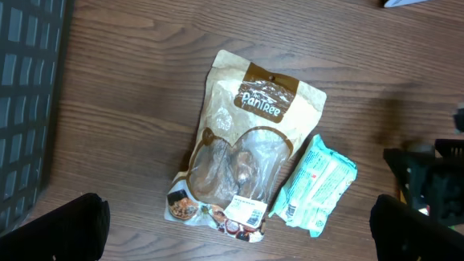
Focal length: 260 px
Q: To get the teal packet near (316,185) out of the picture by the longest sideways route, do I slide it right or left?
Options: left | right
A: left
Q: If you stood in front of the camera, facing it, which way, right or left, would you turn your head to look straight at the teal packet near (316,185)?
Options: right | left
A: left
